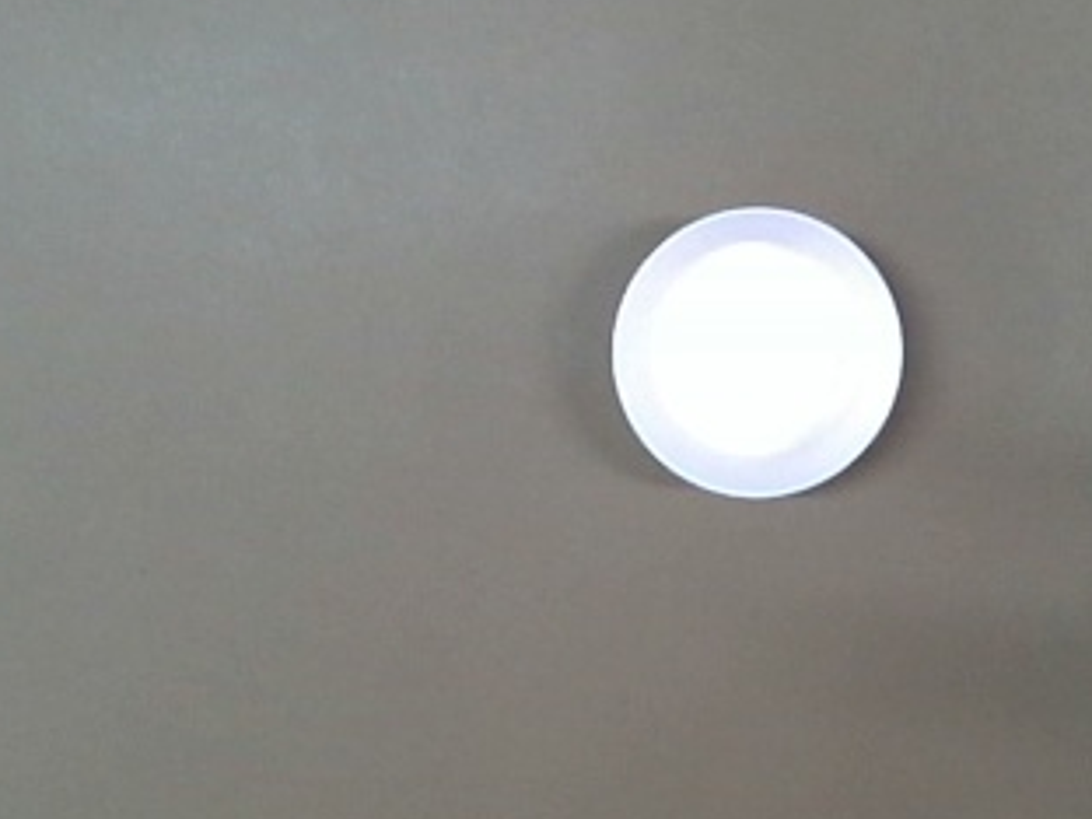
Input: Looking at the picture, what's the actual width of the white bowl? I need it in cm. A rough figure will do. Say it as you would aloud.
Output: Thirteen centimetres
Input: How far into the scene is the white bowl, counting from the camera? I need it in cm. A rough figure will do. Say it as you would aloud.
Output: Sixty centimetres
